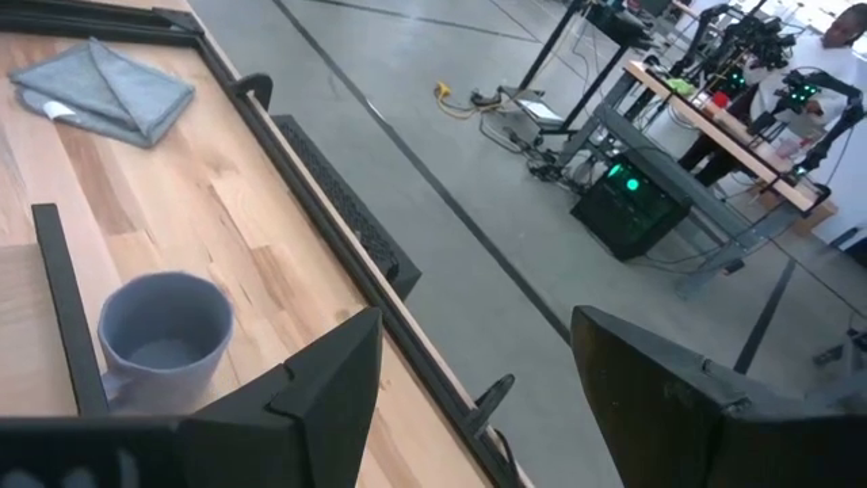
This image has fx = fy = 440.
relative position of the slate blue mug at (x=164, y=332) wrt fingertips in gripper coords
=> Estimate: 0.25 m left, 0.15 m down and 0.23 m forward.
